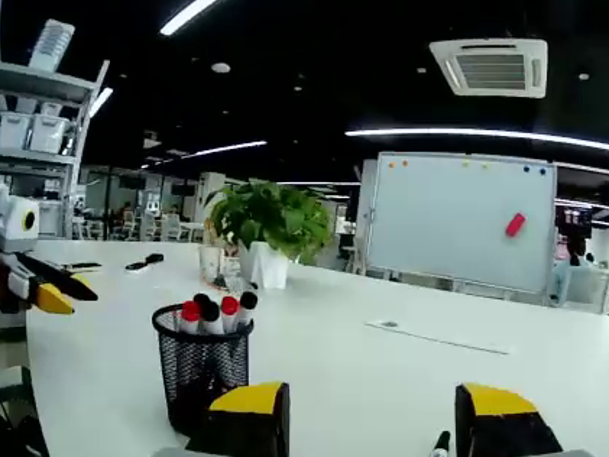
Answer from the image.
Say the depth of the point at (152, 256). Around 107.8 cm.
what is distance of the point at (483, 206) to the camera Around 119.7 cm.
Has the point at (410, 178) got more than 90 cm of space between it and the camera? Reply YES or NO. YES.
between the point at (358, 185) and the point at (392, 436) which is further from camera The point at (358, 185).
